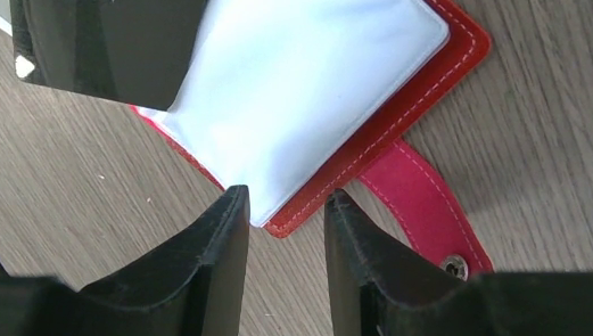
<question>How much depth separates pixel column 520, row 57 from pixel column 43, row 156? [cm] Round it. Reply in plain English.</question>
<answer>By about 8 cm.</answer>
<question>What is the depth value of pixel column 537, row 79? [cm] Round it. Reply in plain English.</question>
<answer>Close to 13 cm.</answer>
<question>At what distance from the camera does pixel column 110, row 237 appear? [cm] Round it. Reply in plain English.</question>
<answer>Approximately 23 cm.</answer>
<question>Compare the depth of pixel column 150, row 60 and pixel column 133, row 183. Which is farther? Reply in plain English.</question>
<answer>pixel column 133, row 183</answer>
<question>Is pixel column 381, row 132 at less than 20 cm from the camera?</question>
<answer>Yes</answer>
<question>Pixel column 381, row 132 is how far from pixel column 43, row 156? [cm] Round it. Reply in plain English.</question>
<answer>15 cm</answer>
